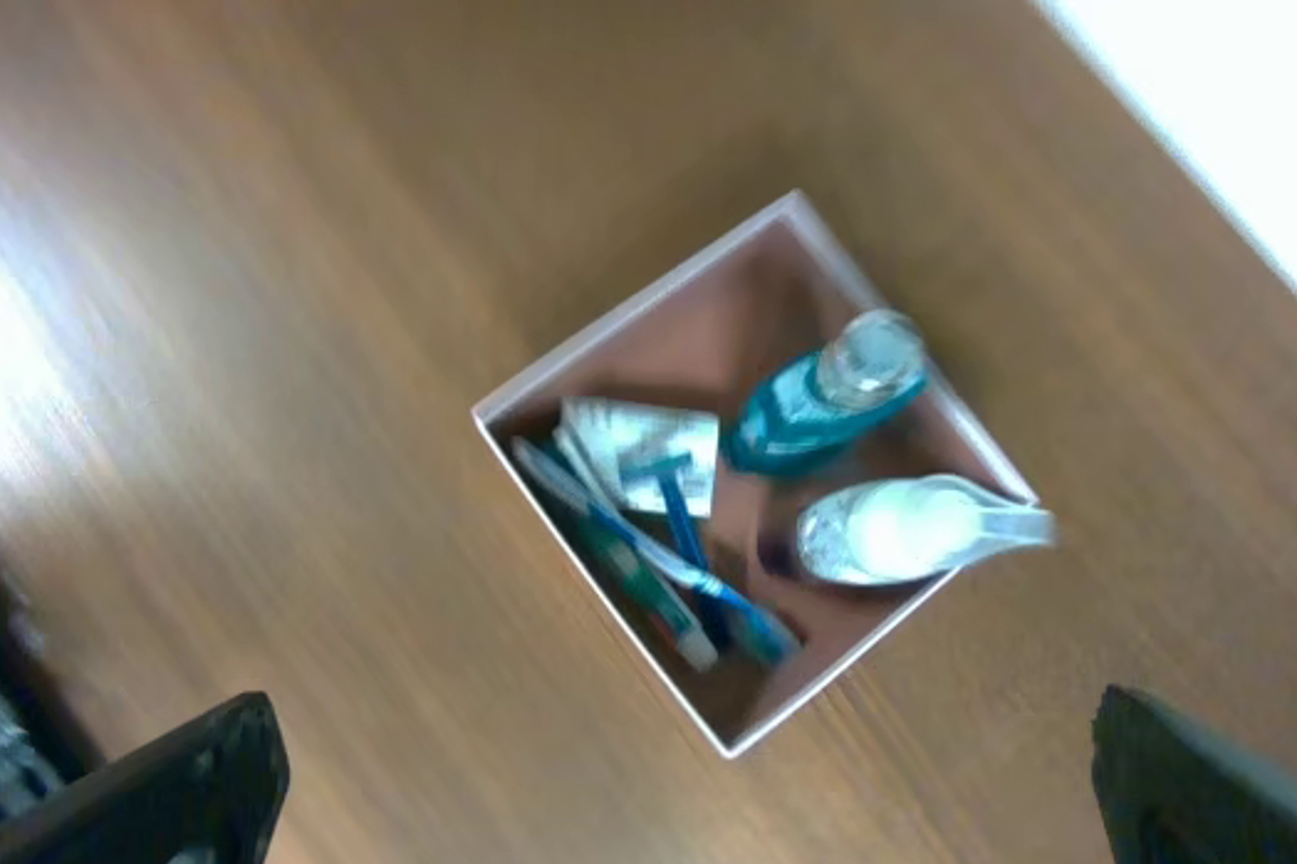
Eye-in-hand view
depth order the teal bottle at 815,394 vs the container - farther: the container
the small white bottle at 892,526 length estimate: 11 centimeters
the small white bottle at 892,526 grip opening: 4 centimeters
the green-and-white packet distance from lens: 43 centimeters
est. distance the small white bottle at 892,526 to the green-and-white packet at 639,446: 15 centimeters
